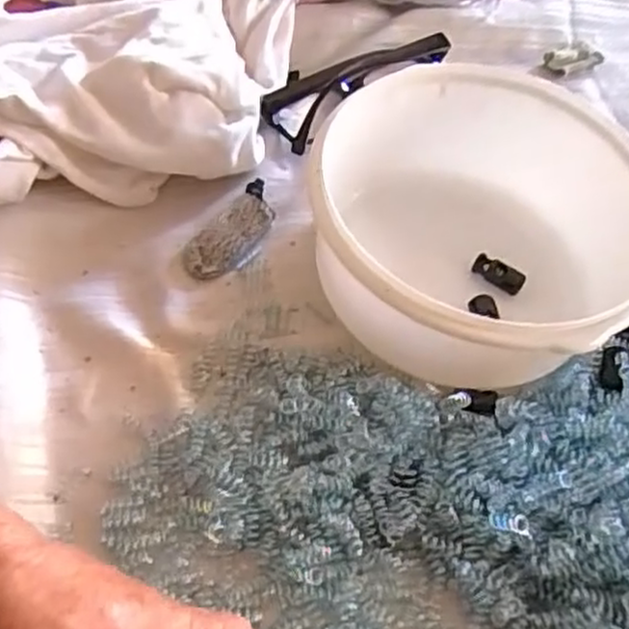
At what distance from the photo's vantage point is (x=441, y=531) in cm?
30.3

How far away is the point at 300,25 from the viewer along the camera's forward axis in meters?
0.465

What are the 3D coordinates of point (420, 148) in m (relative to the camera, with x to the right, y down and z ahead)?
(0.057, -0.089, 0.386)

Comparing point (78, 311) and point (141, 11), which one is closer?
point (78, 311)

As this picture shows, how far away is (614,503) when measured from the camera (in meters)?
0.301

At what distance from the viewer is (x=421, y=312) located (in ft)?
0.956

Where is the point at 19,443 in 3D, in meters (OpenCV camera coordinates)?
(-0.126, 0.055, 0.305)

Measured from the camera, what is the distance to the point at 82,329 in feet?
1.125

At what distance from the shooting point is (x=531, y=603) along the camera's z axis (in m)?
0.293

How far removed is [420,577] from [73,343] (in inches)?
7.30

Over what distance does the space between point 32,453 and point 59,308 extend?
7.5 cm

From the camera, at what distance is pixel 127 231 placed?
14.98 inches

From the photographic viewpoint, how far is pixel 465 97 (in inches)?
14.61

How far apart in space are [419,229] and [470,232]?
0.028 m

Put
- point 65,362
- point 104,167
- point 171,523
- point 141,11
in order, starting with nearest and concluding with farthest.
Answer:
point 171,523 → point 65,362 → point 104,167 → point 141,11

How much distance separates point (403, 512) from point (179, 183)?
0.689 ft

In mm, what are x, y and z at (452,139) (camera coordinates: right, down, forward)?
(73, -93, 383)

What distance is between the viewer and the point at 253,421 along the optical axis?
326mm

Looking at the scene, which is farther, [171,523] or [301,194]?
[301,194]

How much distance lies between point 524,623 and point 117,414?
186 millimetres

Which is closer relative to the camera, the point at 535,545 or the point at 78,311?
the point at 535,545

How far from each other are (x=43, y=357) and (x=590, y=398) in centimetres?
25.3

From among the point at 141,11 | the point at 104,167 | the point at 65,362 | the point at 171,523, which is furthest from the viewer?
the point at 141,11
